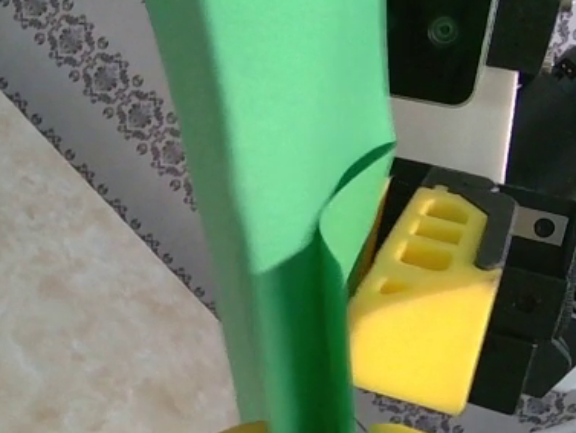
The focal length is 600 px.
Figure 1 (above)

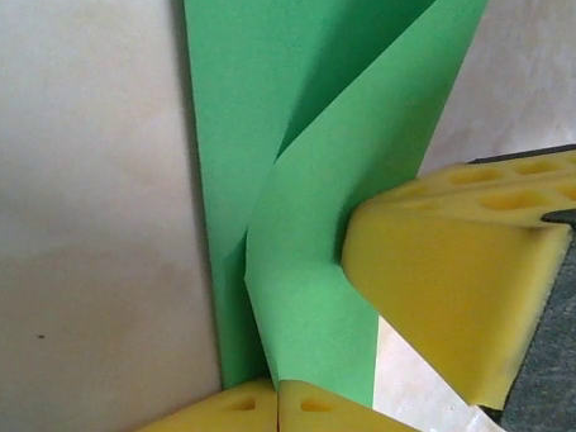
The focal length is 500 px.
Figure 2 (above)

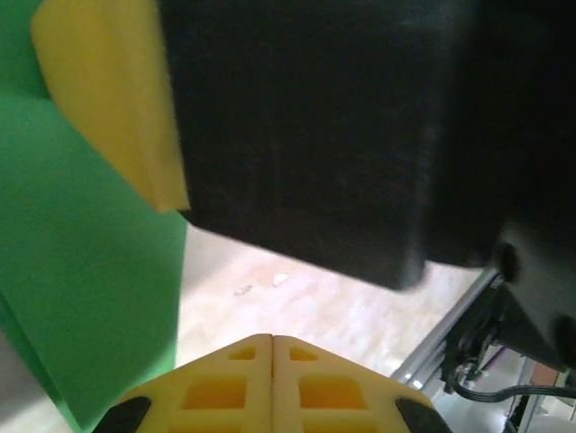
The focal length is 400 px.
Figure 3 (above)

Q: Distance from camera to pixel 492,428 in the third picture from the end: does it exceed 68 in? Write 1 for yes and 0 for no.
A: 0
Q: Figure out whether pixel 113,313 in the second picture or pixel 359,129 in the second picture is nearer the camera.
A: Looks like pixel 113,313 in the second picture.
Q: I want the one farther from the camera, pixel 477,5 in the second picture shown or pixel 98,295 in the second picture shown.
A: Pixel 477,5 in the second picture shown lies farther out.
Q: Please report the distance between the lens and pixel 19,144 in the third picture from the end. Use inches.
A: Depth: 25.7 in.
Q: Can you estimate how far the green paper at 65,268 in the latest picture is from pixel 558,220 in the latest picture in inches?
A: Roughly 3.2 in in a straight line.
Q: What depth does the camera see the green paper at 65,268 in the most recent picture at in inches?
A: Somewhere near 3.0 in.
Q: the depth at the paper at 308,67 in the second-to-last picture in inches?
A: Roughly 3.3 in.
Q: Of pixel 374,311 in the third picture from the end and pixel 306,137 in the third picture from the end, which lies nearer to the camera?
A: That would be pixel 306,137 in the third picture from the end.
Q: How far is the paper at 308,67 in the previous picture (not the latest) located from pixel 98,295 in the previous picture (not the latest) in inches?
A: Close to 1.9 in.
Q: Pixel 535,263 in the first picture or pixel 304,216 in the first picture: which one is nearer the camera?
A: Going with pixel 304,216 in the first picture.
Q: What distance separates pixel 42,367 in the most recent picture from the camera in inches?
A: Pixel 42,367 in the most recent picture sits about 3.3 in away.
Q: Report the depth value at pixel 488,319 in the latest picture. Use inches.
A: Roughly 14.0 in from the viewpoint.
